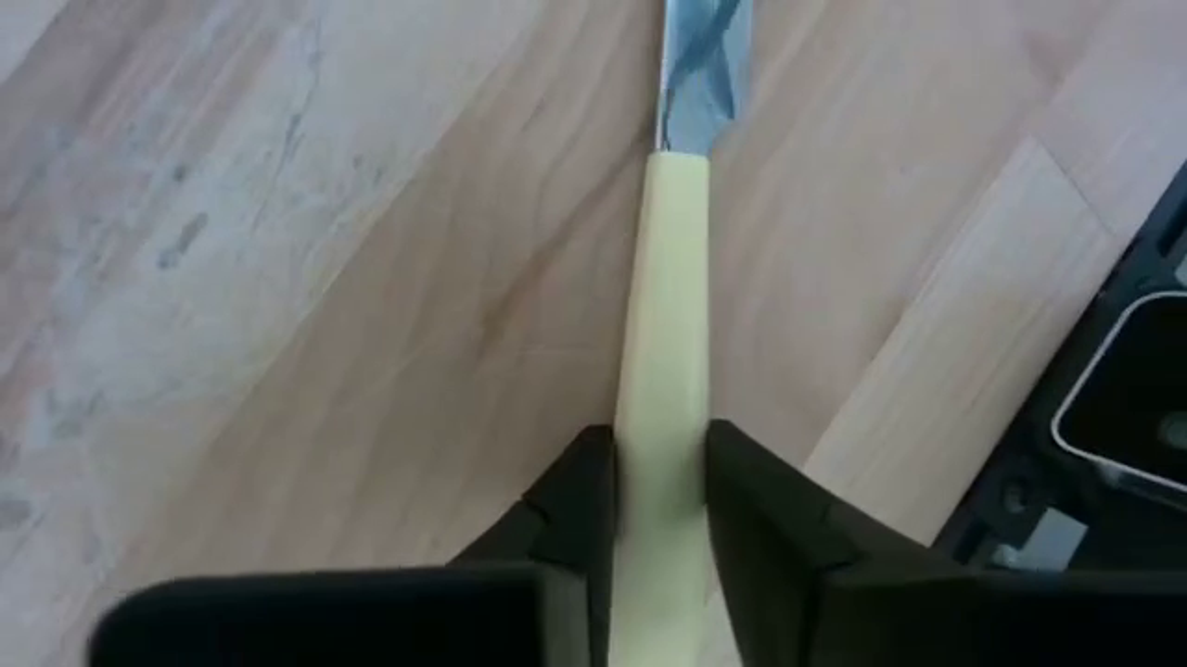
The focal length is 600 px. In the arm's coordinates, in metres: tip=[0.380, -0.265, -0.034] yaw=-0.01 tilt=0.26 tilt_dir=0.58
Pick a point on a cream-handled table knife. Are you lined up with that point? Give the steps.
Cream-handled table knife: at (661, 419)
Where the gripper would land: (654, 444)
Error right in the image ≈ -0.001 m
Error up in the image ≈ 0.007 m
Image right, in the arm's axes = (cos(yaw), sin(yaw)) = (cos(-0.01), sin(-0.01)) = (1.000, -0.010)
Image up, in the arm's axes = (-sin(yaw), cos(yaw)) = (0.010, 1.000)
Move = error right · image right + error up · image up = -0.001 · (1.000, -0.010) + 0.007 · (0.010, 1.000) = (-0.001, 0.007) m
Target = tip + move = (0.380, -0.265) + (-0.001, 0.007) = (0.379, -0.258) m
Distance to move = √((-0.001)² + 0.007²) = 0.007 m
Lined up (within 0.02 m)? 0.007 < 0.02, so yes
